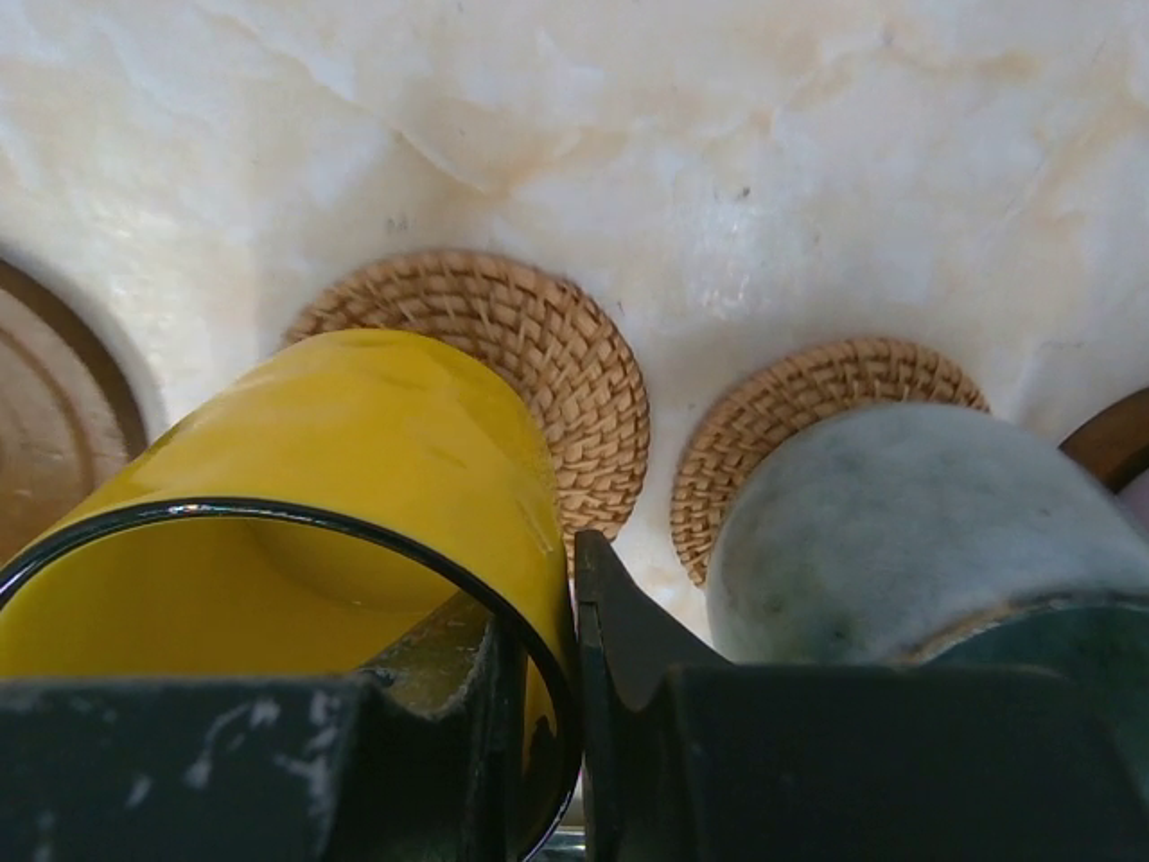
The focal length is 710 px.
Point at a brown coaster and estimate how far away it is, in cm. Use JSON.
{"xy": [525, 322], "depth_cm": 18.0}
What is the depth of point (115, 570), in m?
0.120
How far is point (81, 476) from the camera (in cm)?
18.5
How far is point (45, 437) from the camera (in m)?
0.181
